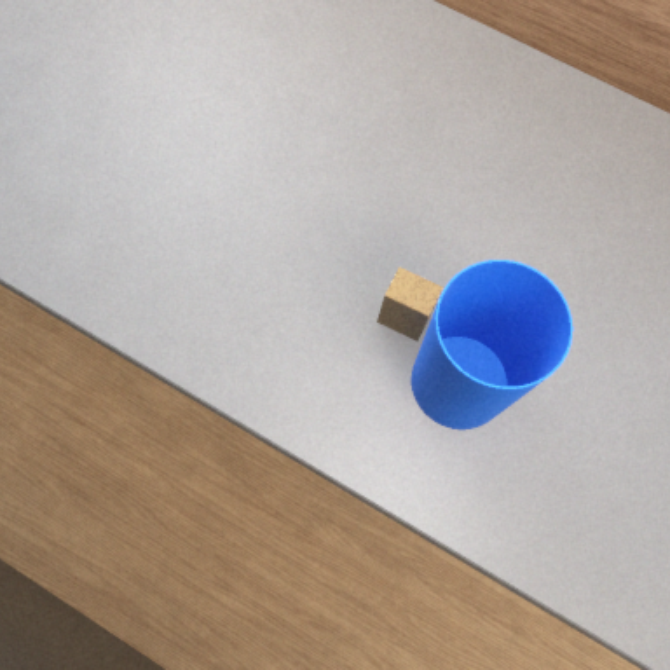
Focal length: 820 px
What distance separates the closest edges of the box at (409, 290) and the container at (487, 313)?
0.8 centimeters
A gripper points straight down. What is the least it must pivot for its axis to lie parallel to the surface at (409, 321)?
0°
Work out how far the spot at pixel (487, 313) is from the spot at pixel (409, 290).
7.8 centimeters
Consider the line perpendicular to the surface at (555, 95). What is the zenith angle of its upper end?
0°
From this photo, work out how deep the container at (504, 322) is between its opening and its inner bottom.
18.8 centimeters
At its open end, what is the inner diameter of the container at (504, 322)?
10.7 centimeters
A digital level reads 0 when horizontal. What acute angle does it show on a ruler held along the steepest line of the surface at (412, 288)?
0°
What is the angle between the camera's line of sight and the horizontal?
72°
